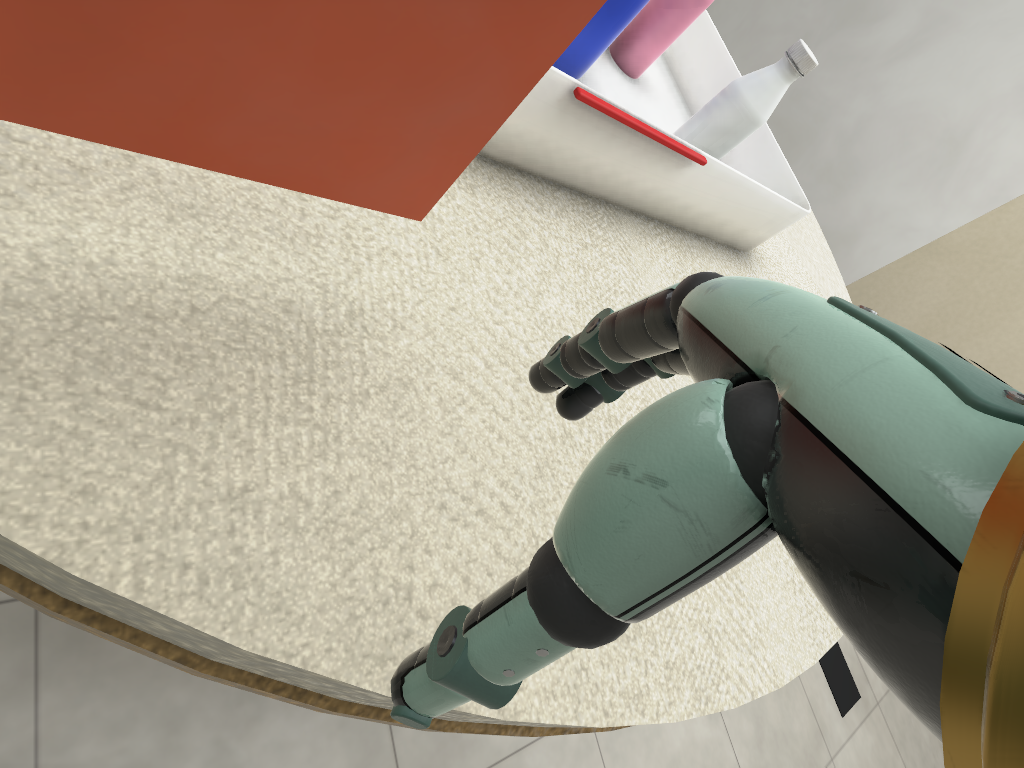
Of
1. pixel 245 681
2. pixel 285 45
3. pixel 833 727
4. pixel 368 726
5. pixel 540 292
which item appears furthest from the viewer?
pixel 833 727

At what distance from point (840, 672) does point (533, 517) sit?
6.918 ft

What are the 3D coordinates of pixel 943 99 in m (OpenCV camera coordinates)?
(1.739, -1.146, 2.243)

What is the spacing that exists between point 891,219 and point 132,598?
2898mm

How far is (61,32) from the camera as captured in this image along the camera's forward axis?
0.157 meters

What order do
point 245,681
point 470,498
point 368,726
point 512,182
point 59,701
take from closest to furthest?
point 245,681, point 470,498, point 512,182, point 59,701, point 368,726

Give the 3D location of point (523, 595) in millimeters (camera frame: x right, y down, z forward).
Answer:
(2, 36, 94)

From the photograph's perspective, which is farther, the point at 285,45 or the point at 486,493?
the point at 486,493

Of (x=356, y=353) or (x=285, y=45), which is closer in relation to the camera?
(x=285, y=45)

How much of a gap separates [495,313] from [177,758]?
80.1 cm

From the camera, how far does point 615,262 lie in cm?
51.5

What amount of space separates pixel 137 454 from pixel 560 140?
0.375 metres

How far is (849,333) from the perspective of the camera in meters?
0.073

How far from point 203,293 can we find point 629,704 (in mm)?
307

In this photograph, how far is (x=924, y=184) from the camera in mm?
2287

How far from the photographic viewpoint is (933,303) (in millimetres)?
1650

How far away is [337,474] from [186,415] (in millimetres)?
68

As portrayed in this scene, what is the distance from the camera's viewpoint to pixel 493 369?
0.354 meters

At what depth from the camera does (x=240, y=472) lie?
9.19 inches

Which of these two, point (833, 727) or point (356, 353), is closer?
point (356, 353)

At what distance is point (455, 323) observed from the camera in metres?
0.350

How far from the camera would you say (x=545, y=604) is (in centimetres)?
8.8

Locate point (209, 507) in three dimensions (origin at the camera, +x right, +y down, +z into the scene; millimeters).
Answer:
(-120, 49, 221)
